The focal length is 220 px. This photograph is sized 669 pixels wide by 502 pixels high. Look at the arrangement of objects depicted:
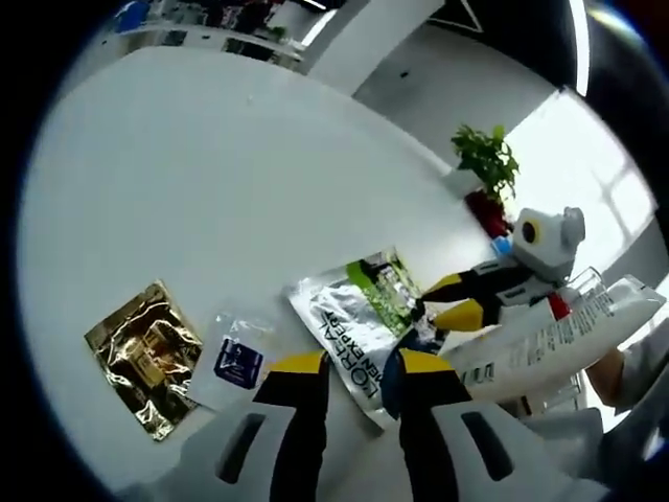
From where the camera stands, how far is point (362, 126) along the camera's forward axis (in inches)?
21.83

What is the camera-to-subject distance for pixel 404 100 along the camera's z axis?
216.2 centimetres

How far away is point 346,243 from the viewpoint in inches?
8.08

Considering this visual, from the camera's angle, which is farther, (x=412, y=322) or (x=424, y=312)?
(x=424, y=312)

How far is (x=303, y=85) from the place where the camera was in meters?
0.537

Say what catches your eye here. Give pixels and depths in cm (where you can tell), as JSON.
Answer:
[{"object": "white tube", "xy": [554, 340]}, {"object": "potted plant", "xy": [486, 162], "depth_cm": 68.8}, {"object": "gold sachet", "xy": [142, 346]}, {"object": "white table", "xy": [209, 188], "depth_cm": 14.2}, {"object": "blue label", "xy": [235, 361], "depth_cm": 9.4}]

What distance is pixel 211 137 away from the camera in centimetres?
17.3

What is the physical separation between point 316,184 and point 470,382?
0.231 metres

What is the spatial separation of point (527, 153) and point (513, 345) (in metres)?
2.440

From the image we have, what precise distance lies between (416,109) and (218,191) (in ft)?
8.966

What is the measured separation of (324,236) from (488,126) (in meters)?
2.516

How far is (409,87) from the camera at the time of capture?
205.6cm

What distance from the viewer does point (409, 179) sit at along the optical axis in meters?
0.477

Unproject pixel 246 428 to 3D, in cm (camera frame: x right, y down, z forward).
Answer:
(-3.3, 5.2, 4.6)

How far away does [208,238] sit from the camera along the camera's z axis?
122mm

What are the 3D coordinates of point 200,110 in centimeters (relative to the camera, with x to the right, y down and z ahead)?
(-19.9, -18.9, 18.4)

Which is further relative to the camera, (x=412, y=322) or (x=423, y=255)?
(x=423, y=255)

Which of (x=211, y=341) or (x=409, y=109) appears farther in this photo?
(x=409, y=109)
